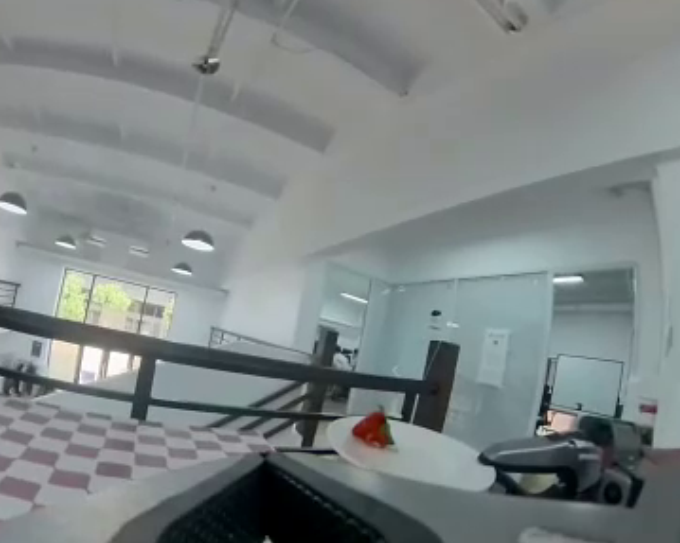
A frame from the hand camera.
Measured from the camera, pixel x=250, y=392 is 2.57 m away.
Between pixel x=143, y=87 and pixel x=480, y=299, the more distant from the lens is pixel x=480, y=299.
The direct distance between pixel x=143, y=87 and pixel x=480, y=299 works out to 5.19 m.
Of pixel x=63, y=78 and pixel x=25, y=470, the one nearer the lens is pixel x=25, y=470.
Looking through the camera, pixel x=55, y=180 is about 3.87 m away.
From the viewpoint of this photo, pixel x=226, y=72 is 2.91 m away.
